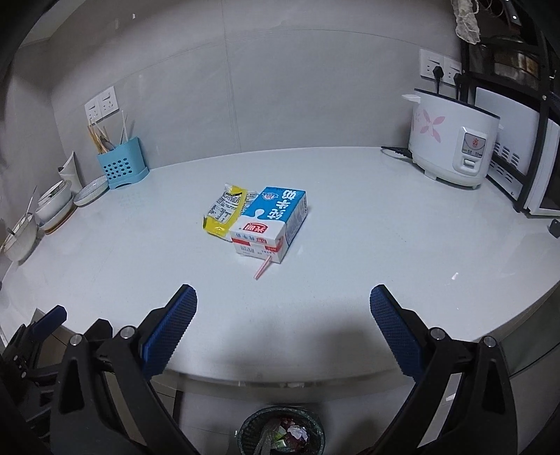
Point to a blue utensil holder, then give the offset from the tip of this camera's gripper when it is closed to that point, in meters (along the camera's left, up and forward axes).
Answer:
[120, 164], offset (0.498, 0.228, 0.360)

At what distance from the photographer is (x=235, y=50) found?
388 mm

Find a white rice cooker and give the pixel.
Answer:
(451, 139)

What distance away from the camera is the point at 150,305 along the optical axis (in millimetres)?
219

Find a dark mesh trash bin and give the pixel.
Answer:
[280, 434]

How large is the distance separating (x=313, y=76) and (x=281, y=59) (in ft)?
0.299

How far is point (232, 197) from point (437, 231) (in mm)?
339

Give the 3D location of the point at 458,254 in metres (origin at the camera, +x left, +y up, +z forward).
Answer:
(-0.251, -0.038, 0.237)

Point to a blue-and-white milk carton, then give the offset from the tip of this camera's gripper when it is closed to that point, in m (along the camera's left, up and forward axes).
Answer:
(271, 224), offset (0.018, 0.041, 0.127)

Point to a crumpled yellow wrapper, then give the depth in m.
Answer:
(225, 211), 0.332 m

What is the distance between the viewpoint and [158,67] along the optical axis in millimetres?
387

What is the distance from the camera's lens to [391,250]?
261 millimetres

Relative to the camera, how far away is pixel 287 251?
276 millimetres

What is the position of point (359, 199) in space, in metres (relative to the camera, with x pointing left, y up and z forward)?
(-0.129, 0.049, 0.356)

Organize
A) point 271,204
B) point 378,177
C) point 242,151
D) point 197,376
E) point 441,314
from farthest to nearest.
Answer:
point 242,151 → point 378,177 → point 271,204 → point 441,314 → point 197,376

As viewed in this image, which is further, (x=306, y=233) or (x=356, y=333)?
(x=306, y=233)

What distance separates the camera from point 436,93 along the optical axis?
0.300m

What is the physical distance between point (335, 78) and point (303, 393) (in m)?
0.612

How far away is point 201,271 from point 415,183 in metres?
0.431

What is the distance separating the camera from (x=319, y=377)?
0.507 feet

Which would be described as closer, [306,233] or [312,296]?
[312,296]

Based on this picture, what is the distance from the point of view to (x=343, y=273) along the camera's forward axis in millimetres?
241

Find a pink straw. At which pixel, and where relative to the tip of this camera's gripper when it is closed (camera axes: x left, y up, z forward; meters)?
(263, 268), offset (0.028, -0.012, 0.123)
